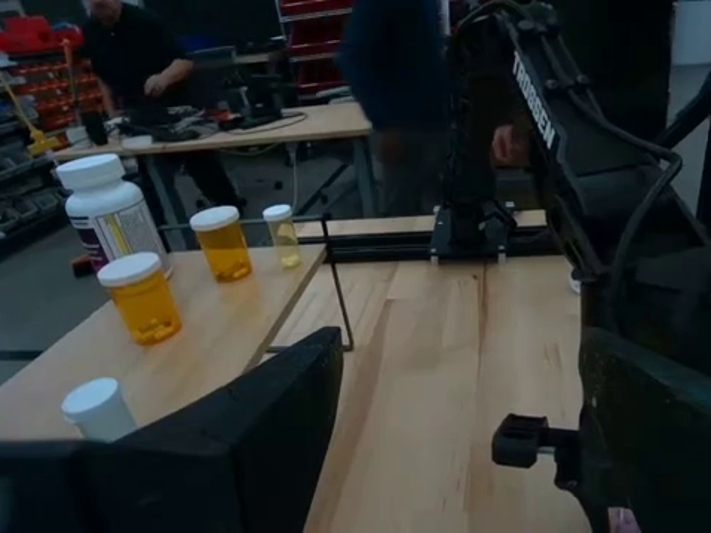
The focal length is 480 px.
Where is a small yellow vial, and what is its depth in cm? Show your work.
Location: (131, 278)
Opposite edges: (123, 258), (163, 339)
Span in the image = √((163 − 123)² + (339 − 258)²) = 90 px
True span ≈ 7.4 cm
Distance from the camera = focal length × true span ÷ span in the image = 480 × 7.4 ÷ 90 = 39.5 cm
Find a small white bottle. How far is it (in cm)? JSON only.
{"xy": [107, 211], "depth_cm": 44.1}
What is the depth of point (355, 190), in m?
3.54
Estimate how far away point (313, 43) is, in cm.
435.9
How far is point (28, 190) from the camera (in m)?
3.68
